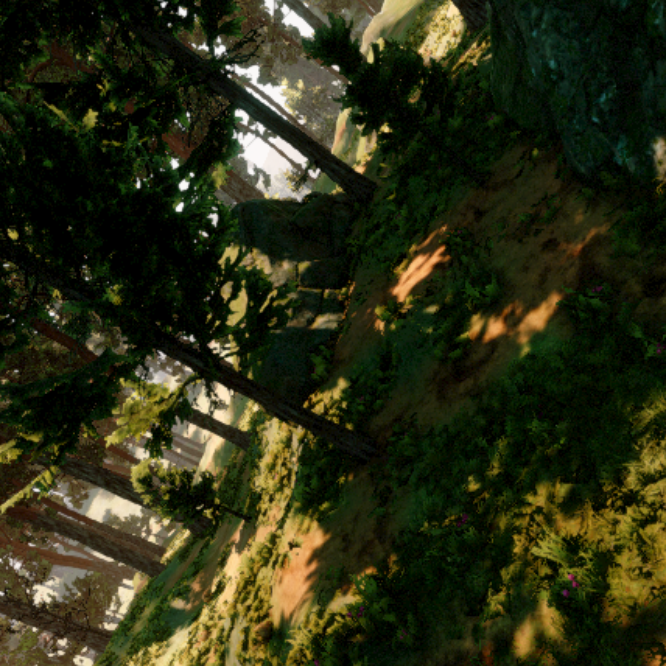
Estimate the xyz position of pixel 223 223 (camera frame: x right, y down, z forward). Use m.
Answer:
(-1.28, -1.29, 6.32)

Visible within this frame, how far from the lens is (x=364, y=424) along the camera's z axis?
8.60 m

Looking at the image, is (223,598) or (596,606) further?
(223,598)

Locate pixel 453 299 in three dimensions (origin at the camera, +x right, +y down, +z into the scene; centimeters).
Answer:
(196, -51, 788)

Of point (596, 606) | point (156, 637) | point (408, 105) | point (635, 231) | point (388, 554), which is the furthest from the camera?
point (156, 637)

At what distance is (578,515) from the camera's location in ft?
13.0

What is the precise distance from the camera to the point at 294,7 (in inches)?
1524

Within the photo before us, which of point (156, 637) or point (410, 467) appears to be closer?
point (410, 467)

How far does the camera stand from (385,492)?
7.09 m

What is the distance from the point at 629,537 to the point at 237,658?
26.3 ft

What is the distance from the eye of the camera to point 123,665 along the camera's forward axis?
16844mm

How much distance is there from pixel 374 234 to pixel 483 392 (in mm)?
6071

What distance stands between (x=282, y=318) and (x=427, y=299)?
243cm

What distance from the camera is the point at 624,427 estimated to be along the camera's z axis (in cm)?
402

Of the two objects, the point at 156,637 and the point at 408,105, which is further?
the point at 156,637

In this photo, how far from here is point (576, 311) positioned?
5.20 meters

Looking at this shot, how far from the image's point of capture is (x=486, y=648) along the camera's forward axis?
398cm

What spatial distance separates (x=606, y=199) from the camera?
19.7ft

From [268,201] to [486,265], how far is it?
8.04 metres

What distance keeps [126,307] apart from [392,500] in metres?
4.14

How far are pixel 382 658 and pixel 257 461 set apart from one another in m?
12.5

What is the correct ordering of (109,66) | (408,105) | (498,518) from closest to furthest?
(498,518)
(408,105)
(109,66)

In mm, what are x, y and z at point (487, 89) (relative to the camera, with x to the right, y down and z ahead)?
(3317, -5072, 10717)
